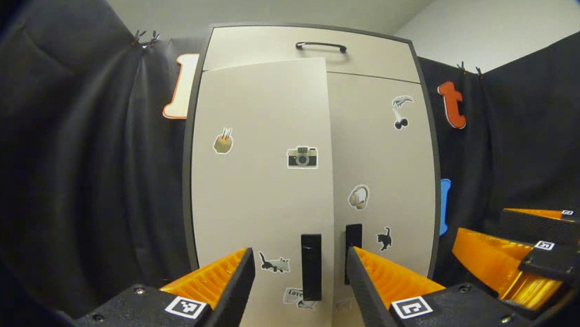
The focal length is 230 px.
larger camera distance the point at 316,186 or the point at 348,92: point at 348,92
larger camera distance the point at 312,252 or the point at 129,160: point at 129,160
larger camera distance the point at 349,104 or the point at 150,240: point at 150,240
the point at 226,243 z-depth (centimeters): 33.8
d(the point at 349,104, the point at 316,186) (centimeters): 21.2
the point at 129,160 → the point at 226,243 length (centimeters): 58.7
